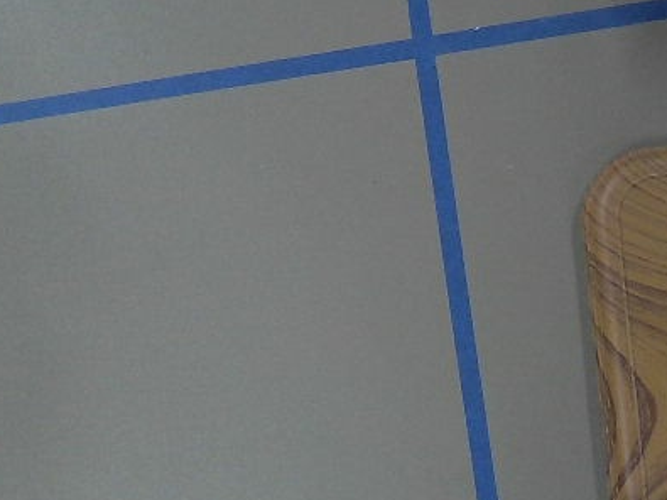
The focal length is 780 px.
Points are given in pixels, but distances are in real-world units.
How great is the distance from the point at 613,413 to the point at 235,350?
0.186 meters

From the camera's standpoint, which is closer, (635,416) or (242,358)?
(635,416)

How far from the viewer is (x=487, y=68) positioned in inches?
14.71

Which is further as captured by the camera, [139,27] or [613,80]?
[139,27]

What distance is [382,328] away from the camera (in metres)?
0.385

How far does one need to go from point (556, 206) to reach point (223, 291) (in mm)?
169

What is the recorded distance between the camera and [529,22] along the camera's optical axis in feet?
1.213

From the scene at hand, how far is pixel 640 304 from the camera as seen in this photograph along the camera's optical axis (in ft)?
1.145

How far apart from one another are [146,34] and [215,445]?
0.209 m

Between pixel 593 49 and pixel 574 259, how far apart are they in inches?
3.97

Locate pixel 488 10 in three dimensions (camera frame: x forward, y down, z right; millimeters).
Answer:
(373, -116, 75)

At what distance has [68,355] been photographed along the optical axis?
0.414m

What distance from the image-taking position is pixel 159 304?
1.328 ft

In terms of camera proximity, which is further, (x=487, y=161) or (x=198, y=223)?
(x=198, y=223)

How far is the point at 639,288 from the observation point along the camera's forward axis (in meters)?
0.349

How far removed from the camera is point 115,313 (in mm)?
409

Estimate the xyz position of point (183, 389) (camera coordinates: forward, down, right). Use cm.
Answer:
(40.4, 7.0, -7.5)

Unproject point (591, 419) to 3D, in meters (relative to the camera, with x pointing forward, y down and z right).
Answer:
(0.368, 0.082, 0.124)

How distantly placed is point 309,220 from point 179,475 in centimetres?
14.5

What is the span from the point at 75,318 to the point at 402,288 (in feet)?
0.551

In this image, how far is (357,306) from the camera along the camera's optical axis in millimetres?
387
